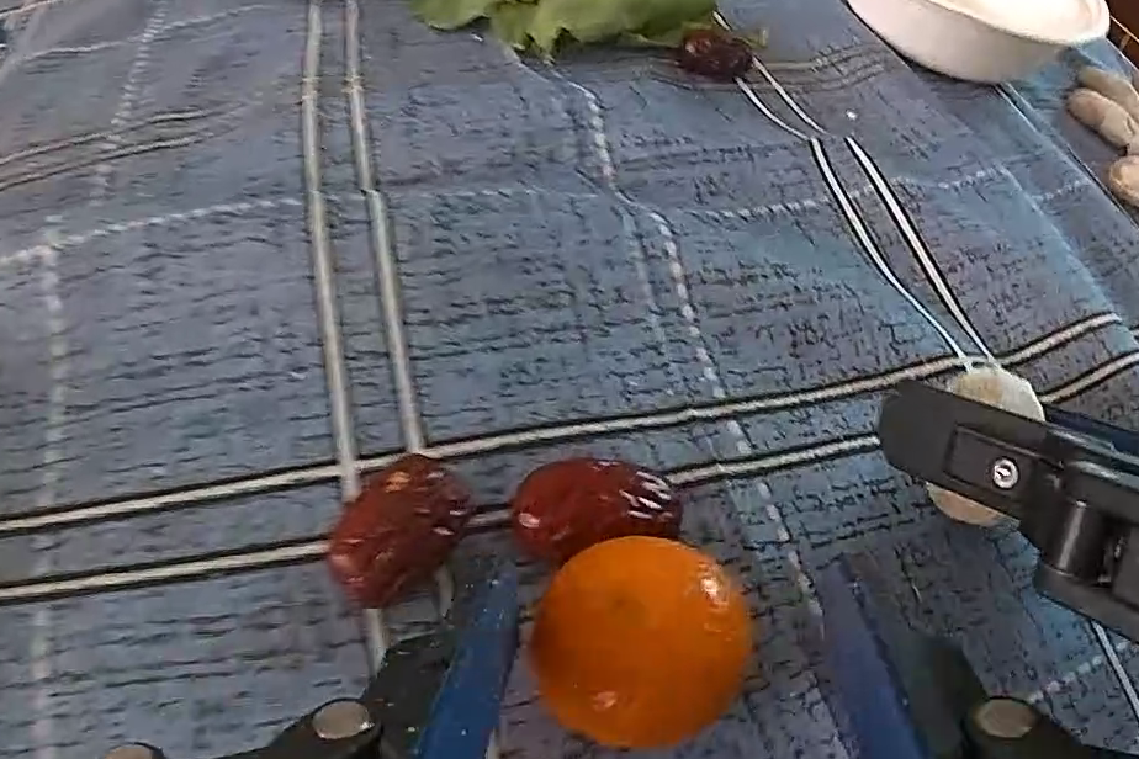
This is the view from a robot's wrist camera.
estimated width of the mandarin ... 34 millimetres
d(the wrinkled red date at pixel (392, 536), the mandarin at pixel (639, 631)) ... 47 millimetres
